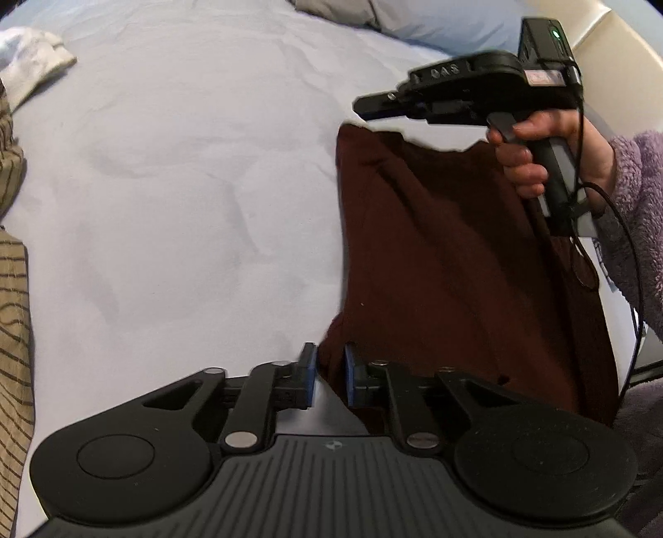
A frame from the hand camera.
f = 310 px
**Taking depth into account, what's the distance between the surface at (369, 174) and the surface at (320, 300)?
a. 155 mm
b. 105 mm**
b.

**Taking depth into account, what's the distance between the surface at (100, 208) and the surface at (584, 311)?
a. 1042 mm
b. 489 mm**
b.

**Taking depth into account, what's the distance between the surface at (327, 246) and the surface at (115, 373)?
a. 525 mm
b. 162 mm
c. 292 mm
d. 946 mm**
b.

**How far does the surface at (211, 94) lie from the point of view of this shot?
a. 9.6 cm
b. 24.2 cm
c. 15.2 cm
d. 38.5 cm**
b.

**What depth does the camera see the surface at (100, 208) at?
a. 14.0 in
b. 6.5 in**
b.

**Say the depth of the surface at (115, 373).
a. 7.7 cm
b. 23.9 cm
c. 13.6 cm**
c.

